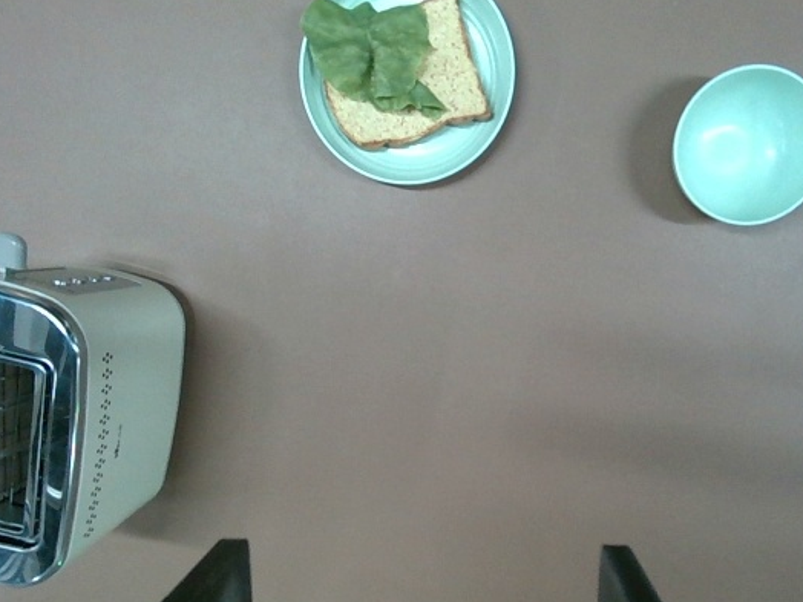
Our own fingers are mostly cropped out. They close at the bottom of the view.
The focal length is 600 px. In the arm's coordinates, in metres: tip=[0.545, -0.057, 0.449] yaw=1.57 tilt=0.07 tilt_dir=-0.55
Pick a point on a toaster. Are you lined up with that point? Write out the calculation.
Toaster: pixel (75, 346)
Going straight down, the gripper lands at: (469, 347)
Gap right in the image ~ -0.292 m
Gap up in the image ~ 0.031 m
Image right, in the arm's axes = (cos(yaw), sin(yaw)) = (cos(1.57), sin(1.57)) = (0.001, 1.000)
Image up, in the arm's axes = (-sin(yaw), cos(yaw)) = (-1.000, 0.001)
Move = gap right * image right + gap up * image up = -0.292 * (0.001, 1.000) + 0.031 * (-1.000, 0.001) = (-0.031, -0.292) m
New position = tip + move = (0.545, -0.057) + (-0.031, -0.292) = (0.514, -0.349) m
Distance to move = sqrt((-0.031)**2 + (-0.292)**2) = 0.294 m
Lined up (within 0.02 m)? 0.294 >= 0.02, so no
